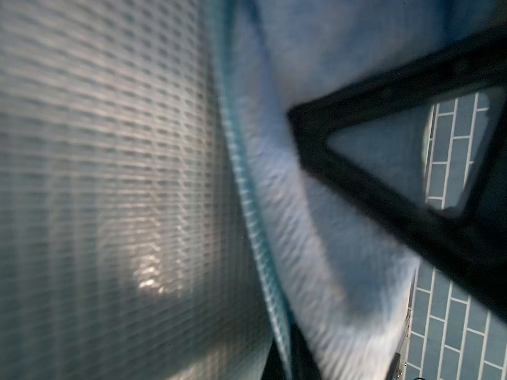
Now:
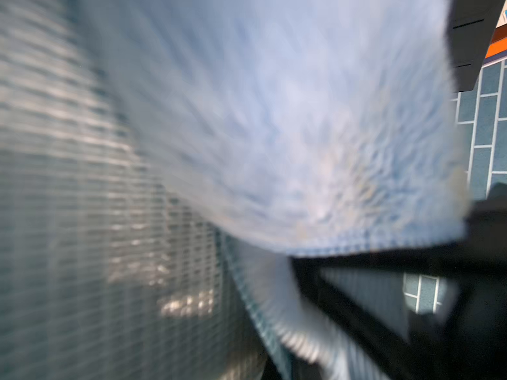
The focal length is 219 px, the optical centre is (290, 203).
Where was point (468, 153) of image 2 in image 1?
hidden
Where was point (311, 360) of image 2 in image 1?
moved
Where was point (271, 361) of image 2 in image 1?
on the gripper
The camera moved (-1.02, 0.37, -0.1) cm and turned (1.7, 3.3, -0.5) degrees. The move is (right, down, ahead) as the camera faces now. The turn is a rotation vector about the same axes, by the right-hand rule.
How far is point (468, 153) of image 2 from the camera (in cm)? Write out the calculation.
In image 1: hidden, so can't triangulate
Estimated depth ≈ 58.3 cm
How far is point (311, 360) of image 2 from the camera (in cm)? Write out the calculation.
In image 1: it moved, so can't triangulate
Estimated depth ≈ 7.2 cm
